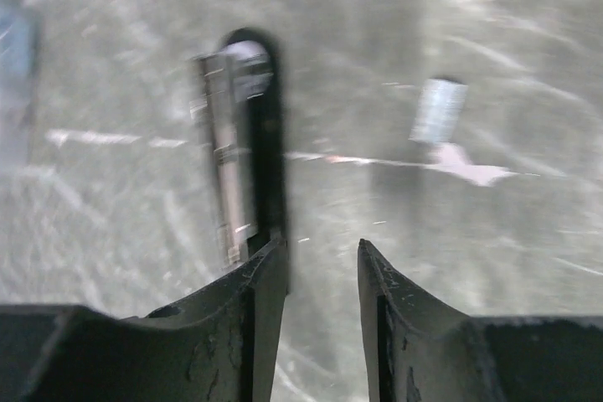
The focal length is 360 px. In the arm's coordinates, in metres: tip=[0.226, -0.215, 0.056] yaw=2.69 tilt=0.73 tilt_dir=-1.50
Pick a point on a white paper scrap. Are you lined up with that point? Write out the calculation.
White paper scrap: at (473, 171)
Where the gripper would land if lowered vertically: (362, 214)
Offset right in the image ≈ 0.052 m
Offset up in the image ≈ 0.028 m
Image right, in the arm's axes = (cos(yaw), sin(yaw)) = (cos(2.69), sin(2.69)) = (-0.900, 0.436)
Image up, in the arm's axes = (-sin(yaw), cos(yaw)) = (-0.436, -0.900)
Move = offset right × image right + offset up × image up = 0.052 × (-0.900, 0.436) + 0.028 × (-0.436, -0.900) = (-0.059, -0.003) m
Target = tip + move = (0.226, -0.215) + (-0.059, -0.003) = (0.167, -0.218) m
Length of the move = √((-0.059)² + (-0.003)²) = 0.059 m
Lined up (within 0.02 m)? 0.059 ≥ 0.02, so no
